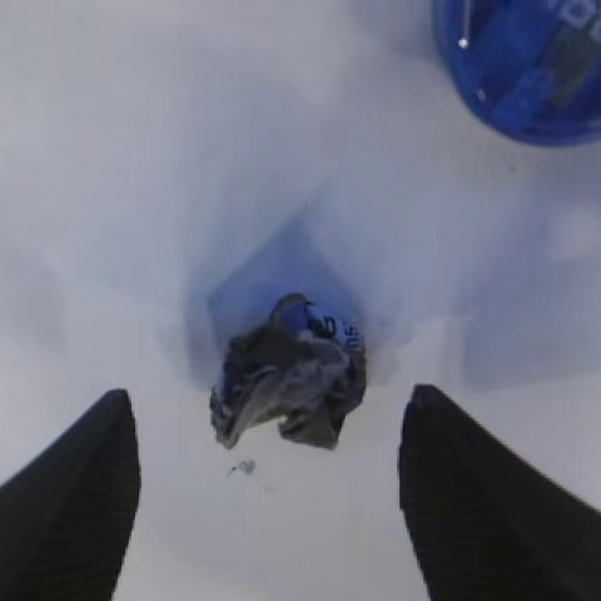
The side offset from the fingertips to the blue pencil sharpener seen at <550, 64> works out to 0.037 m to the right.
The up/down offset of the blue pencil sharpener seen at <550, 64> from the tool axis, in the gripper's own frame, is 0.065 m up.
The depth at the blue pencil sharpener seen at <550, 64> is 0.079 m.
